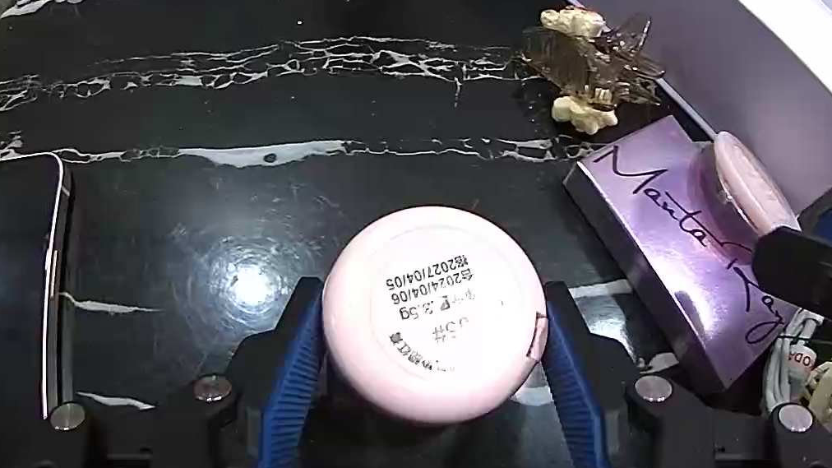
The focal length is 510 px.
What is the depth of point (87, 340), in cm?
12.3
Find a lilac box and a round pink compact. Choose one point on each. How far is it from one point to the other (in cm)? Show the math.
Lilac box: at (682, 247), depth ~ 14.5 cm
Round pink compact: at (436, 314), depth ~ 10.1 cm
Offset across the image ~ 8.0 cm
Depth offset = 14.5 - 10.1 = 4.4 cm
Total distance = sqrt(offset across the image**2 + depth offset**2) = sqrt(8.0**2 + 4.4**2) = 9.1 cm
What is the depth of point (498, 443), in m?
0.125
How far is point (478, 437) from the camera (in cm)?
12.6
